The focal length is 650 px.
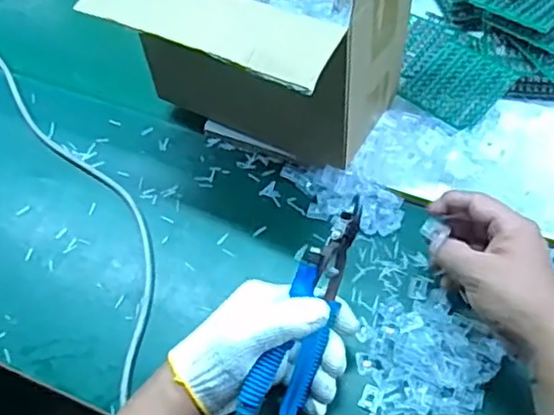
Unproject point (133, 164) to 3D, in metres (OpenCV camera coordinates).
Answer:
(-0.149, -0.042, 0.678)

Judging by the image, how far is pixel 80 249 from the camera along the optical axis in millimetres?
628

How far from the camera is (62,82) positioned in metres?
0.770

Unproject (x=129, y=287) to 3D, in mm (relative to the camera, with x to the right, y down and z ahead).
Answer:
(-138, 76, 604)

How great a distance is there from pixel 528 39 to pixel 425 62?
0.327ft

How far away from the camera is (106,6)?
0.549m

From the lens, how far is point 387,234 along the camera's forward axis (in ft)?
2.007

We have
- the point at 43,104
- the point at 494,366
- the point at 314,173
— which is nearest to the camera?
the point at 494,366

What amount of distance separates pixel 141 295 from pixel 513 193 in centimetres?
35.6

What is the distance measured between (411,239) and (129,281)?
0.266 meters

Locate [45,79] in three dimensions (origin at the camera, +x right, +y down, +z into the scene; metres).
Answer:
(-0.270, -0.147, 0.771)

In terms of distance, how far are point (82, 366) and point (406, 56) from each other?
1.462 ft

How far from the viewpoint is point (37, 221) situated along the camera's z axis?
2.133ft

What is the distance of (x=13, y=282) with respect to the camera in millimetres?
609

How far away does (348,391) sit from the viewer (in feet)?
1.769

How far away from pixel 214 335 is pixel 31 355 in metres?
0.195

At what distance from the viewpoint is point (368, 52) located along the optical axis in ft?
1.857

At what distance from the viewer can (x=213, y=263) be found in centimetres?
61.4

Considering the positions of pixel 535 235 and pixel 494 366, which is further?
pixel 494 366

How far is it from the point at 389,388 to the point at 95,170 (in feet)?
1.204

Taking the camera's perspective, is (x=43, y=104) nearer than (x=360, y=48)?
No

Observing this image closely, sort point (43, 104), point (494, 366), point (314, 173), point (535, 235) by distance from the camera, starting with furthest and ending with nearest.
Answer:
point (43, 104) > point (314, 173) > point (494, 366) > point (535, 235)
